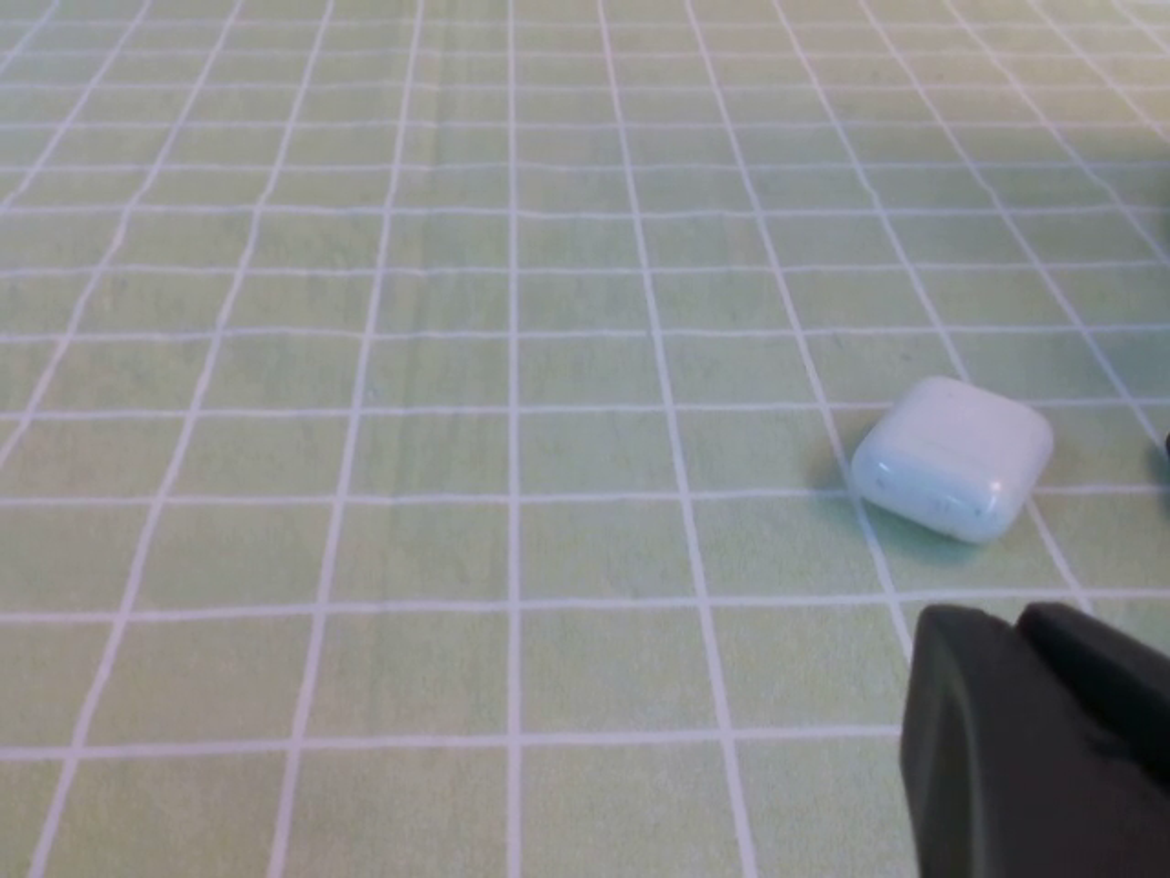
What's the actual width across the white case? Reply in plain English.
Around 43 mm, I'd say.

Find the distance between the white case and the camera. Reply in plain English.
Estimated at 292 mm.

